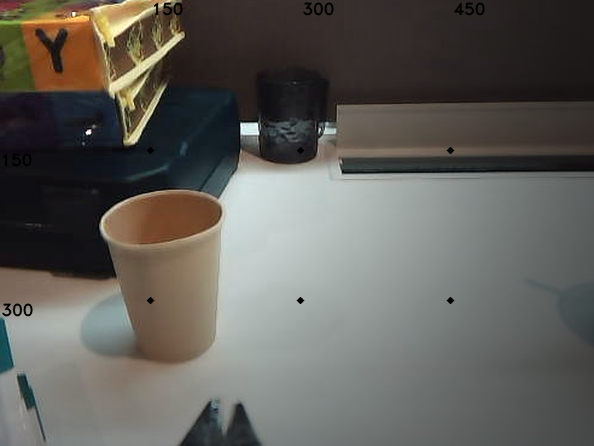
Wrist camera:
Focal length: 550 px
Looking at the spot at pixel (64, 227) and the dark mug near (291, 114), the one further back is the dark mug near (291, 114).
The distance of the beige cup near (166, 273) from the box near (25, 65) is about 20.4 centimeters.
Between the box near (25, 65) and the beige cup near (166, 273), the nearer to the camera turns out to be the beige cup.
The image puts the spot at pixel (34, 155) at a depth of 43.5 centimeters.
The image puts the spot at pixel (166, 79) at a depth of 63.7 centimeters.
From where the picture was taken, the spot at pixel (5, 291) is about 42.7 centimeters away.
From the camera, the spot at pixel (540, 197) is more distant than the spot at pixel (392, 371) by 22.4 centimeters.
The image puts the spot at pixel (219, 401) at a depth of 32.9 centimeters.
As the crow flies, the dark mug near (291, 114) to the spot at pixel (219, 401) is 38.9 centimeters.
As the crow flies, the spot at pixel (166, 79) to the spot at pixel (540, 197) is 43.4 centimeters.
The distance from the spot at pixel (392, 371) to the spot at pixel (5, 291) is 30.1 centimeters.
